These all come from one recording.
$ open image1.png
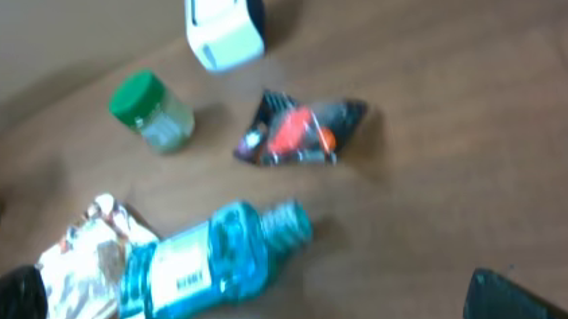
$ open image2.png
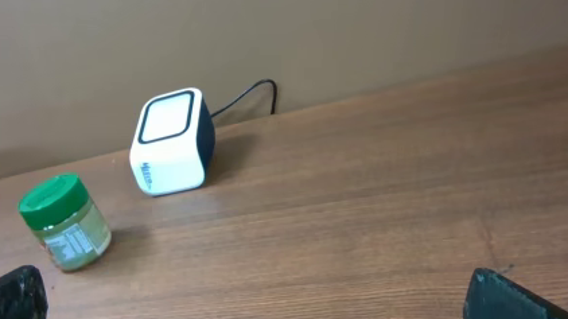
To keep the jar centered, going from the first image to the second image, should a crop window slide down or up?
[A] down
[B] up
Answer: A
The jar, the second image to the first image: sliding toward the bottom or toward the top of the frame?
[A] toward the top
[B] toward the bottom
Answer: A
